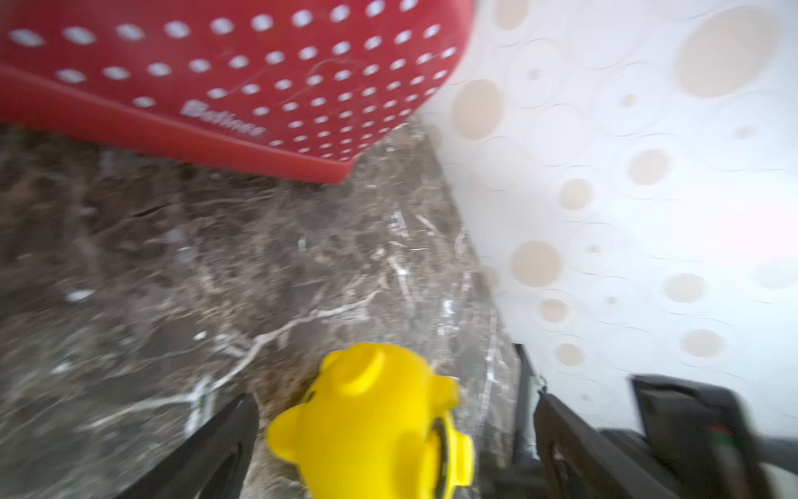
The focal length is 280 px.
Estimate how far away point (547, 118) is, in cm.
53.1
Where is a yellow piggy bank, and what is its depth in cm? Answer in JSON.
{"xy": [370, 437], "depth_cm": 14.3}
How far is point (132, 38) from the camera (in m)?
0.112
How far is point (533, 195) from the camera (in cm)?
58.3
